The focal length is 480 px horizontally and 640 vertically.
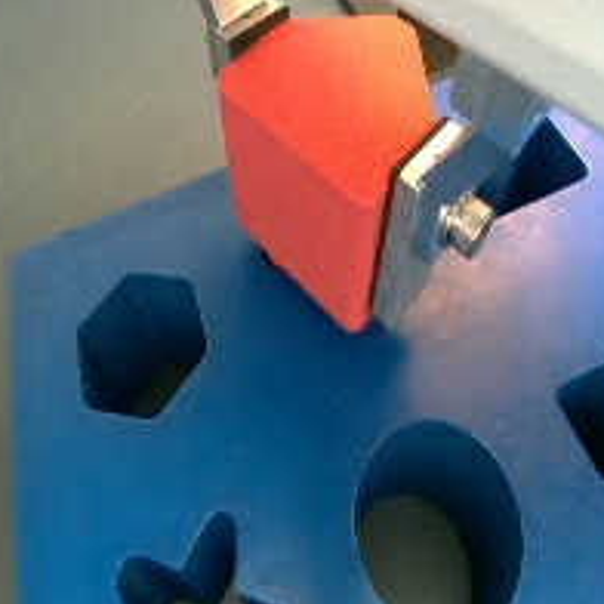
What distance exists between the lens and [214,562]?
14.1 centimetres

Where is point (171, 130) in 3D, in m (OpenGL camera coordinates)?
(-0.074, 0.072, -0.271)

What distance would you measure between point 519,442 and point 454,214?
55 millimetres

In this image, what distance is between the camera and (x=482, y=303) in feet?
0.51

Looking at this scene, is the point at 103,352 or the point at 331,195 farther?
the point at 103,352

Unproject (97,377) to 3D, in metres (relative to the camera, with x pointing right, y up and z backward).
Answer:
(-0.070, -0.019, -0.163)

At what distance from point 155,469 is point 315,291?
5.9 cm

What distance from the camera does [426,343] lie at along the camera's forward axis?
14.9 cm

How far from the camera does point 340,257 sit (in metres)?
0.12

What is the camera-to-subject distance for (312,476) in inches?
5.21

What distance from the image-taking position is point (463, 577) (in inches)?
6.48

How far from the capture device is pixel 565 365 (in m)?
0.14

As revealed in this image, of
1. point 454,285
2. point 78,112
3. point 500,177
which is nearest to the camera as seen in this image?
point 454,285

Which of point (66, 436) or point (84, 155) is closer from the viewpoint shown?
point (66, 436)

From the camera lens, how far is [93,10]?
0.33m

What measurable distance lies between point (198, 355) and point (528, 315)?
0.390 feet

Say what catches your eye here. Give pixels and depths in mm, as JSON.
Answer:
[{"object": "hexagonal pocket", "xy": [134, 343], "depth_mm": 180}, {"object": "oval pocket", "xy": [436, 525], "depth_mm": 173}, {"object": "peg", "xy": [315, 180], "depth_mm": 115}]

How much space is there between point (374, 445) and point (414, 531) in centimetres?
5.2
